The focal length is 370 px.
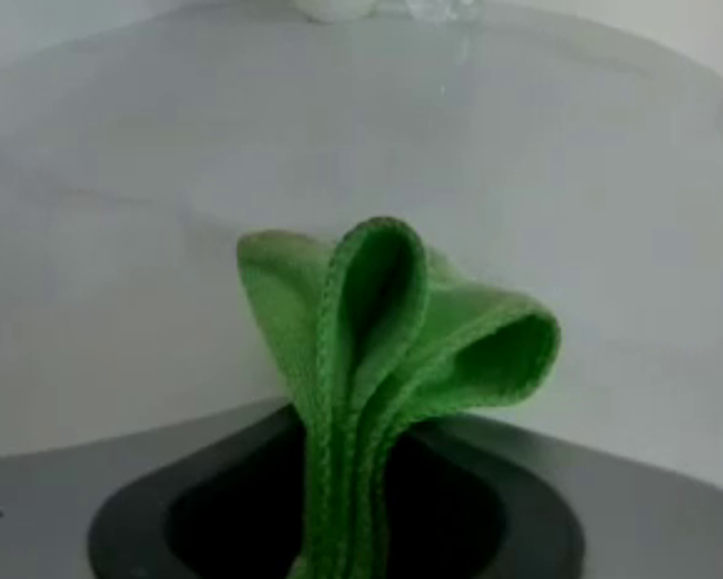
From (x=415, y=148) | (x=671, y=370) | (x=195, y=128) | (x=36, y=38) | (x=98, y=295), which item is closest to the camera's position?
(x=671, y=370)

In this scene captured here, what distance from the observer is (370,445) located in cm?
8.8

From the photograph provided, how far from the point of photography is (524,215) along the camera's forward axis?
0.524ft

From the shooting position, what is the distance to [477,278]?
14.7cm

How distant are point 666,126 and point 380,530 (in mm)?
263

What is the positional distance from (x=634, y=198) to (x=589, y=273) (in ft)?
0.191

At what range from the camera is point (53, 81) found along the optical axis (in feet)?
0.960

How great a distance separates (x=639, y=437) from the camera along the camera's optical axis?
0.111 meters

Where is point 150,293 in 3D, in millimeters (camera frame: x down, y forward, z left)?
(4, 154, 92)

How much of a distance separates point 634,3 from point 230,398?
0.608 meters

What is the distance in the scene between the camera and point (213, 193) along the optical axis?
0.595 feet

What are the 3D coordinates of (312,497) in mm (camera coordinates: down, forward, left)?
(51, 88, 11)

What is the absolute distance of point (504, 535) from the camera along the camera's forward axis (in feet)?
0.186

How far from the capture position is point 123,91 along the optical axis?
25.5cm

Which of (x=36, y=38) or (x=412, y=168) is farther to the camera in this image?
(x=36, y=38)

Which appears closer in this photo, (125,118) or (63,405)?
(63,405)

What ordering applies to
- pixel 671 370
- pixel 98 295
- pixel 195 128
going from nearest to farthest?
pixel 671 370 < pixel 98 295 < pixel 195 128

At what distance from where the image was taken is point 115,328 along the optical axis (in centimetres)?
14.6

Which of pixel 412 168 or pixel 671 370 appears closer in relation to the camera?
pixel 671 370

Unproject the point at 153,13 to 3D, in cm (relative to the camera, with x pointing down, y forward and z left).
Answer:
(-33.0, 34.8, 26.1)

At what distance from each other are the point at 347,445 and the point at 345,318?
0.031 m

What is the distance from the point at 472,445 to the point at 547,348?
0.130 ft

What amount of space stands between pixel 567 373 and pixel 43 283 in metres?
0.239
